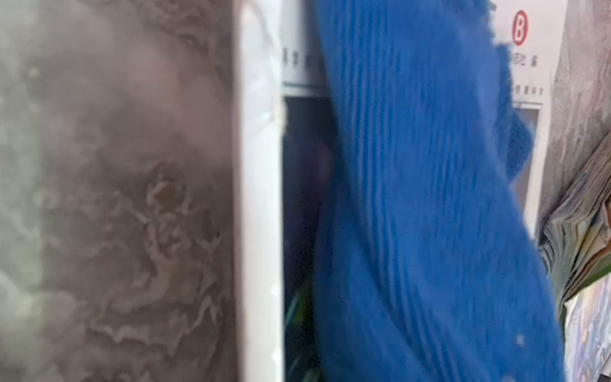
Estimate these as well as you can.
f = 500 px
Operator: If I'm looking through this camera, how far away is pixel [557, 73]?
(A) 10.0 inches
(B) 5.5 inches
Robot: (A)
Operator: Distance between pixel [354, 244] and pixel [392, 182] please
I need it in inches.
Robot: 0.5 inches.
Operator: quick check: pixel [592, 171] or pixel [156, 103] closer to cam?
(A) pixel [156, 103]
(B) pixel [592, 171]
Robot: (A)
Operator: What's the camera's distance to pixel [164, 78]?
(A) 0.9 inches
(B) 5.6 inches
(C) 3.0 inches
(D) 1.7 inches
Robot: (C)
Operator: Along the viewing direction, how far away is pixel [392, 182]?
(A) 5.5 inches
(B) 14.0 inches
(C) 8.7 inches
(D) 3.4 inches
Robot: (D)
Operator: How far off is pixel [138, 119] from whoever took this picture?
(A) 1.3 inches
(B) 2.0 inches
(C) 3.0 inches
Robot: (C)
Operator: How far away from the viewer does pixel [354, 244] sit?
(A) 6.2 inches
(B) 3.4 inches
Robot: (B)
Operator: From pixel [164, 78], how far is pixel [557, 73]?
(A) 9.1 inches
(B) 5.7 inches
Robot: (A)
